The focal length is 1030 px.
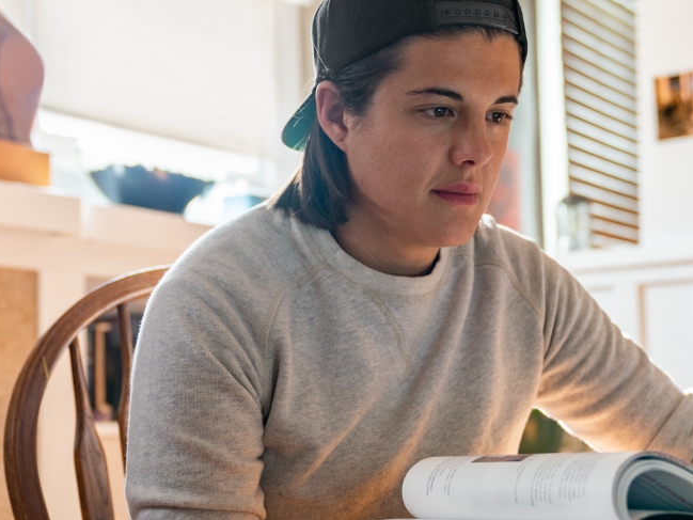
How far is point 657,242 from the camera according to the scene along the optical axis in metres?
3.10

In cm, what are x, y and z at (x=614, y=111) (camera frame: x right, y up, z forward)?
(104, 58, 393)

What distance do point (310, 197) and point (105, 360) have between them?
1.31 m

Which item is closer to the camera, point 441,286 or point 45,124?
point 441,286

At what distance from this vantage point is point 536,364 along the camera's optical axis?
1.26 meters

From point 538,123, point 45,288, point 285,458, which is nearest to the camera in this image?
point 285,458

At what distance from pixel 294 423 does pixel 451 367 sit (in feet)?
0.74

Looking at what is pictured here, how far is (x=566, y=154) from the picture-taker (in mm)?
3648

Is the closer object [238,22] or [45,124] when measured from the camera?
[45,124]

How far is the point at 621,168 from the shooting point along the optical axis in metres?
3.92

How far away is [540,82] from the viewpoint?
12.1ft

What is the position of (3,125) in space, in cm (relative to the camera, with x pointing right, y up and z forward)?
(-72, 28, 223)

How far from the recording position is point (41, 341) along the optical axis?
1.14m

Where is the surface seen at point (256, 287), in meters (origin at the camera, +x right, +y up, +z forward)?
(-0.09, -0.03, 1.07)

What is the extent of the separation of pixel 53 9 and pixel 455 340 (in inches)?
66.0

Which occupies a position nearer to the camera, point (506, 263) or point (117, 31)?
point (506, 263)

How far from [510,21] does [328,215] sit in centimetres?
30

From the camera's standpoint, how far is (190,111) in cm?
280

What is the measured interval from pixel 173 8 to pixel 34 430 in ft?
6.35

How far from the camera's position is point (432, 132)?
1.12 m

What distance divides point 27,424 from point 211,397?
0.76 feet

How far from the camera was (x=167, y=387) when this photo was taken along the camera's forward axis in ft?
3.12

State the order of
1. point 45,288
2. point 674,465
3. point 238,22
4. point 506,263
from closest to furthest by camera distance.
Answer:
point 674,465
point 506,263
point 45,288
point 238,22
